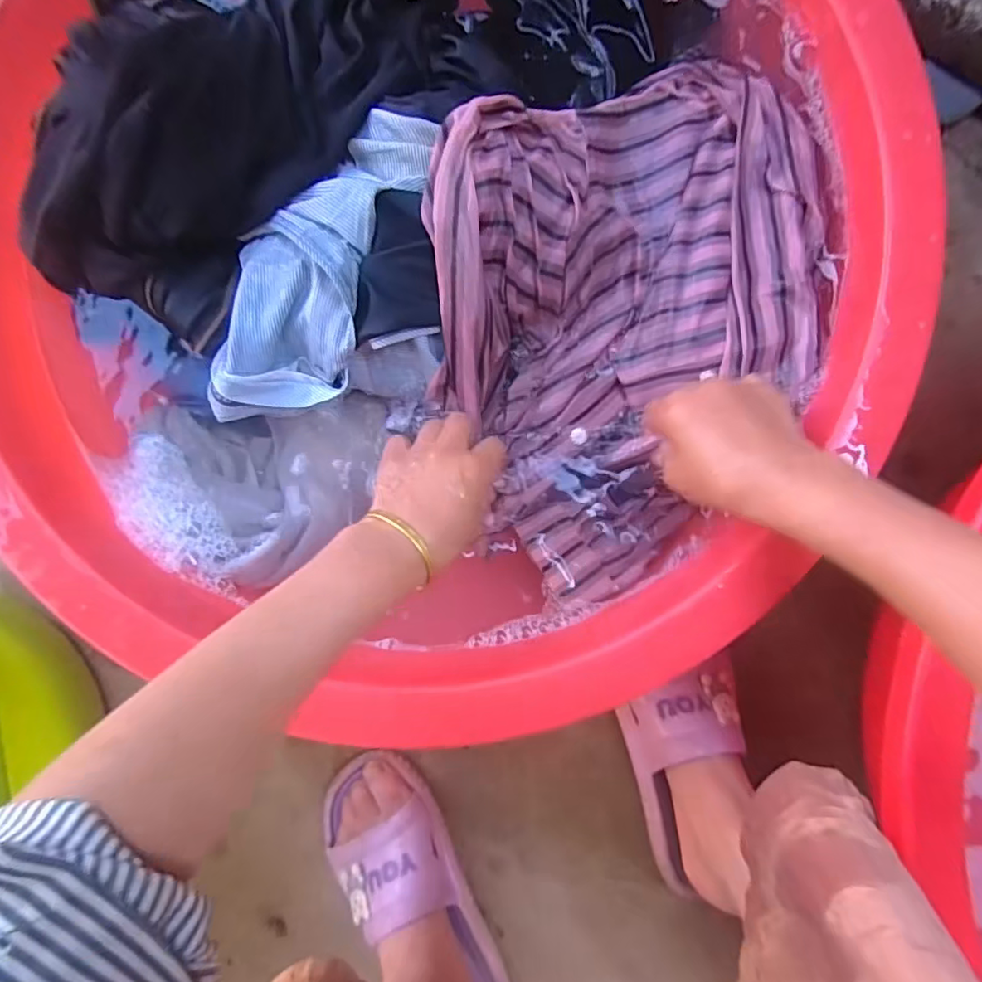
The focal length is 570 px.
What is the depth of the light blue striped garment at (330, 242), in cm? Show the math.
Opposite edges: (375, 109), (257, 415)
Physical span ≈ 22.1 cm
Apparent span = √((375 − 257)² + (415 − 109)²) = 328 px
Distance = focal length × physical span / apparent span = 570 × 22.1 / 328 = 38.4 cm
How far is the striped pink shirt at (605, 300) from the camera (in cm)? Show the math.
Opposite edges: (630, 91), (630, 589)
Physical span ≈ 33.8 cm
Apparent span = 589 − 91 = 498 px
Distance = focal length × physical span / apparent span = 570 × 33.8 / 498 = 38.7 cm
